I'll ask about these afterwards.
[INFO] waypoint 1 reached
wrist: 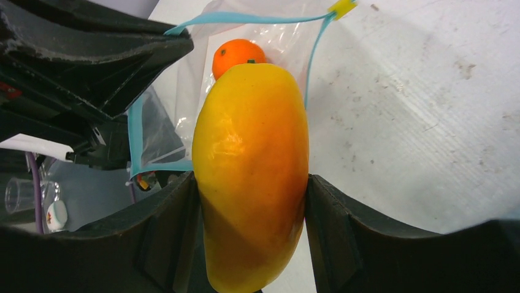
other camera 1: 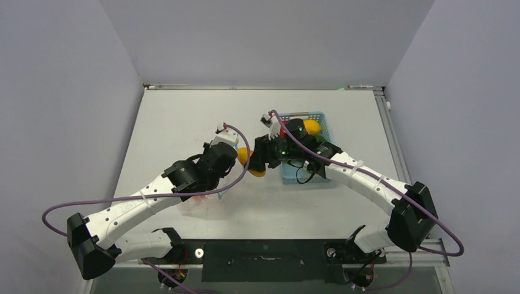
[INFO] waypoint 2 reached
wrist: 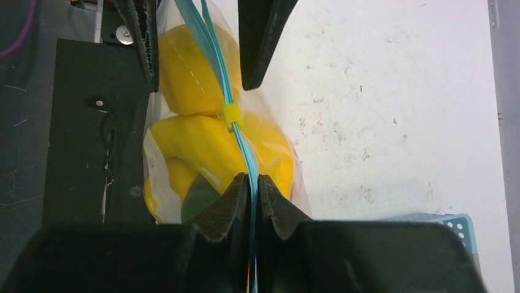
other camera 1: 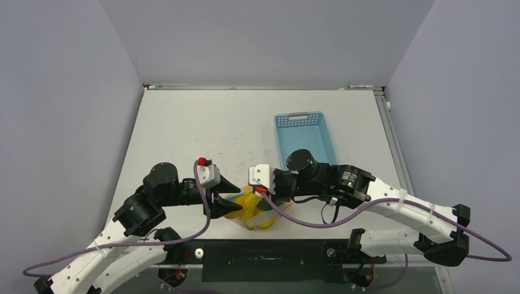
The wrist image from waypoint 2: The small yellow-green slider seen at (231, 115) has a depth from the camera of 13.1 cm.
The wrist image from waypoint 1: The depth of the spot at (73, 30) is 12.2 cm.
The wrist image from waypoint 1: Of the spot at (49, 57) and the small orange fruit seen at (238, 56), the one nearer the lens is the spot at (49, 57).
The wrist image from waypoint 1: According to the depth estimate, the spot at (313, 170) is 33.8 cm from the camera.
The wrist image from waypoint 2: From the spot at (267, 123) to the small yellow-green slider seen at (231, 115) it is 4.8 cm.
